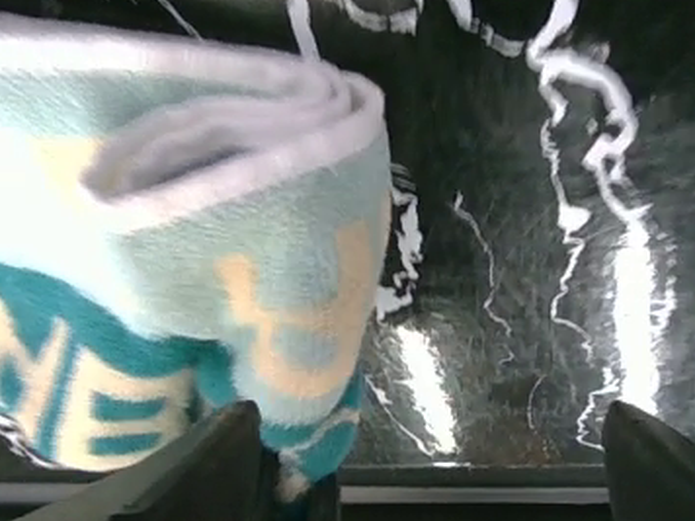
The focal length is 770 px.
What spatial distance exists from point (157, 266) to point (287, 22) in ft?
0.182

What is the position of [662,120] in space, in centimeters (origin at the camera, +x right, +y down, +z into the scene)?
(6.6, -2.9, 15.5)

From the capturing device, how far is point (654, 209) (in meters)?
0.169

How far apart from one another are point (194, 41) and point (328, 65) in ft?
0.097

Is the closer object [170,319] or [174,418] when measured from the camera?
[170,319]

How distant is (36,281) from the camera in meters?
0.174

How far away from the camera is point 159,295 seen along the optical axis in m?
0.155

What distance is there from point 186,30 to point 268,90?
27 mm

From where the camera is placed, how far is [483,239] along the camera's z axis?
0.186m

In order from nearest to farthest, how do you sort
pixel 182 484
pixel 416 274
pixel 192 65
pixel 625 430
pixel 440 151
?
pixel 182 484
pixel 625 430
pixel 192 65
pixel 440 151
pixel 416 274

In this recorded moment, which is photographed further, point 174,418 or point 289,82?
point 174,418

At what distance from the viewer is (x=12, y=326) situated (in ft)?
0.594

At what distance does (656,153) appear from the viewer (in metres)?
0.160

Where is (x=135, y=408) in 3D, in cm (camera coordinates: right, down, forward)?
(-4.8, 3.4, 18.0)

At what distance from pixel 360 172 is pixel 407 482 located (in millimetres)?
153

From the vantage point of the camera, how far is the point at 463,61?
0.157m

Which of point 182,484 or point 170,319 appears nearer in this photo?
point 182,484

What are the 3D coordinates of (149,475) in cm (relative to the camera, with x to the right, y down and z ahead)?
(-2.7, 3.0, 10.7)

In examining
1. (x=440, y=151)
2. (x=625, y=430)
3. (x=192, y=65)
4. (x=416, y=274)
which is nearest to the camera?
(x=625, y=430)

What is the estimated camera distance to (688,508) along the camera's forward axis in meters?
0.095

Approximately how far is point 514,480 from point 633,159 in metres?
0.134

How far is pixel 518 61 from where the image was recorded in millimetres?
154

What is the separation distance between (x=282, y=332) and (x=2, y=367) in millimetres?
75
